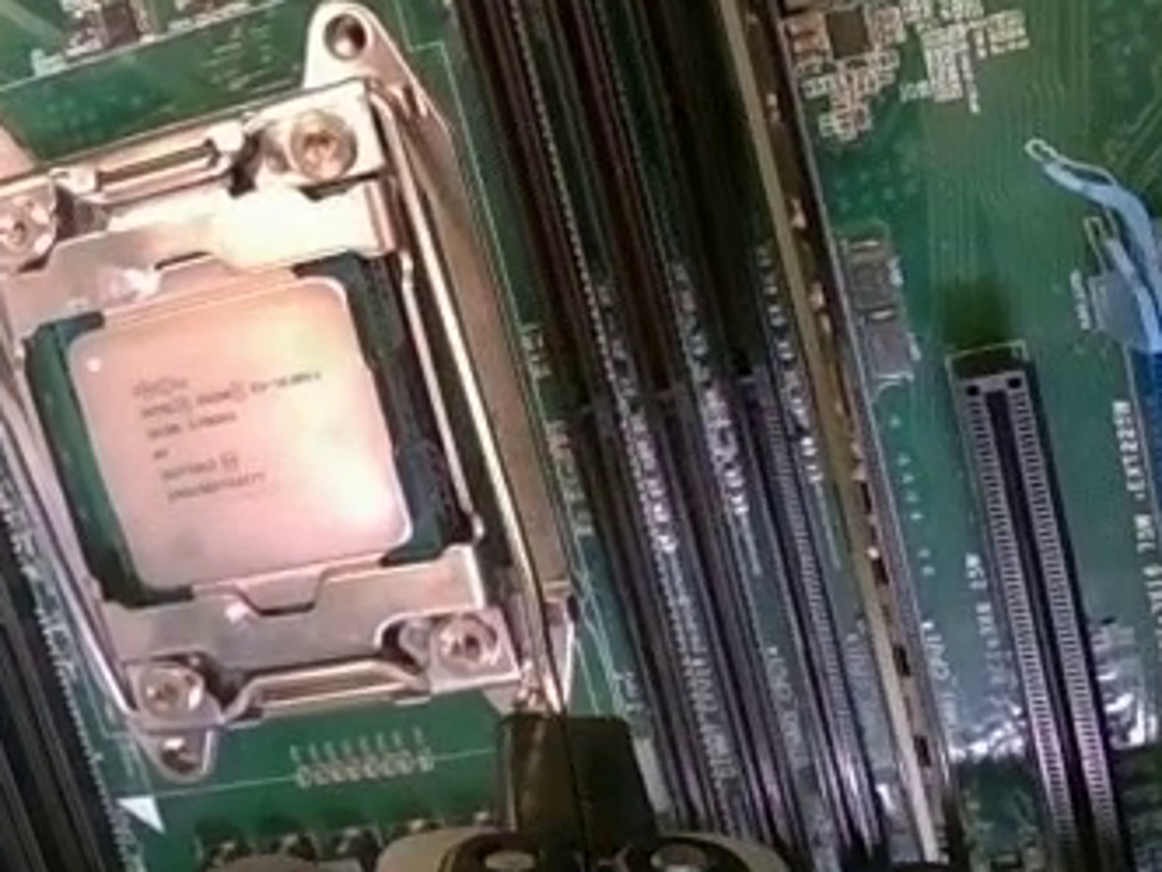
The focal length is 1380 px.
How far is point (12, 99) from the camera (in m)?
0.191
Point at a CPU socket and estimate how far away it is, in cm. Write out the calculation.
Location: (229, 330)
Edges: (168, 130), (344, 703)
Span in the image = sqrt((344 - 168)^2 + (703 - 130)^2) = 599 px
Actual span ≈ 8.3 cm
Distance from the camera = focal length * actual span / span in the image = 1380 * 8.3 / 599 = 19.1 cm
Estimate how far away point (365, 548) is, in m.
0.186
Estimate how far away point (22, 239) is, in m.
0.190
